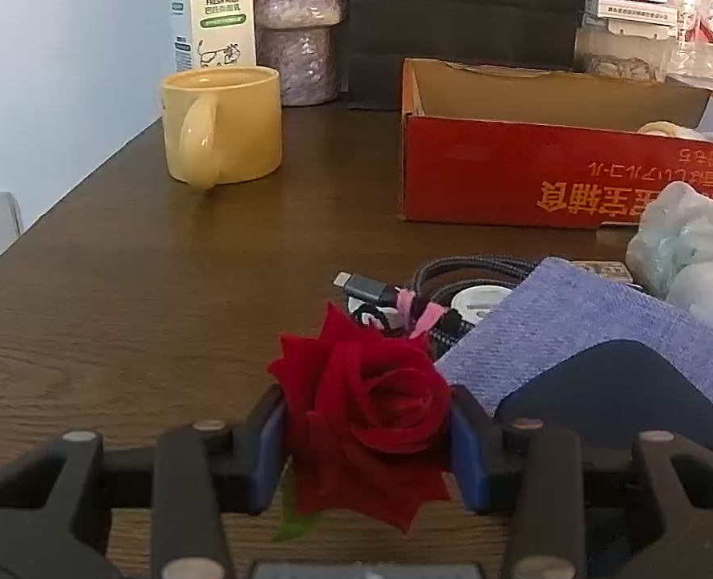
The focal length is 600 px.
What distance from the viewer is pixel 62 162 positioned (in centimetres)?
83.2

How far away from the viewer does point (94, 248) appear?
359mm

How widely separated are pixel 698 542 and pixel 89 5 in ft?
2.885

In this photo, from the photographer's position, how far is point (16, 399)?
235 mm

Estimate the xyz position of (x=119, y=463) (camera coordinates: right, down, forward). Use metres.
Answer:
(-0.041, 0.030, 0.095)

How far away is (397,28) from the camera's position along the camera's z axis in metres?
0.616

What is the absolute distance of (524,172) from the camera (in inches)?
14.18

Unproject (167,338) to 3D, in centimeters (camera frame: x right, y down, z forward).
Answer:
(-9.1, 2.4, 27.9)

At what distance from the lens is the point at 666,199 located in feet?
0.934

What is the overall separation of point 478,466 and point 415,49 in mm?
605

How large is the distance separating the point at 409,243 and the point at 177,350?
160mm

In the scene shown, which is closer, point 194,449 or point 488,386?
point 194,449

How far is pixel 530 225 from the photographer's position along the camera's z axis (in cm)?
38.2

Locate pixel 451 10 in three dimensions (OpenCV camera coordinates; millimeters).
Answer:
(103, -304, 600)

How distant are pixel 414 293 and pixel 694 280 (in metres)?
0.135

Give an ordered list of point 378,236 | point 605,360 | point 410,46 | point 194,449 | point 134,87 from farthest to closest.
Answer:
point 134,87
point 410,46
point 378,236
point 605,360
point 194,449

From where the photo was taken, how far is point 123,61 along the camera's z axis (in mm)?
750

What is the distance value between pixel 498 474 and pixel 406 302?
0.165m

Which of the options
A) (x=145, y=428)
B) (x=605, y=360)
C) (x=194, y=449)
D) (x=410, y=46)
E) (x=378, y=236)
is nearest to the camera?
(x=194, y=449)

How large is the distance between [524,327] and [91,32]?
0.758 m

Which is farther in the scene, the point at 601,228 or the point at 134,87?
the point at 134,87

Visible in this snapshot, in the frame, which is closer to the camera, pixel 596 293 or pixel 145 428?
pixel 145 428

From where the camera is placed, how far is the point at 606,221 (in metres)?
0.373
